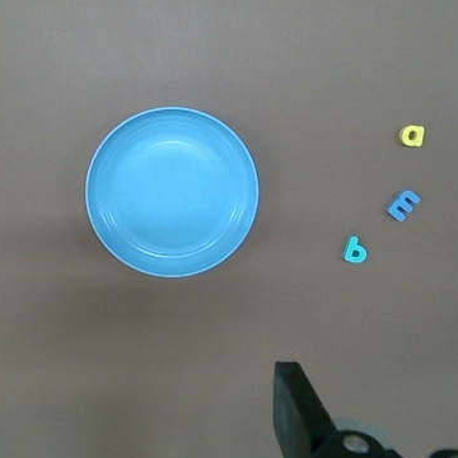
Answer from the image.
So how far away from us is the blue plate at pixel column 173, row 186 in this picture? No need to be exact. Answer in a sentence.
In this image, the depth of the blue plate is roughly 0.58 m.
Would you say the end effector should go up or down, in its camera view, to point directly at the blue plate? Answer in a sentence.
To aim directly at the blue plate, the end effector must shift, in its own camera frame, up.
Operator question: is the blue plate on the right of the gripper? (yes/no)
yes
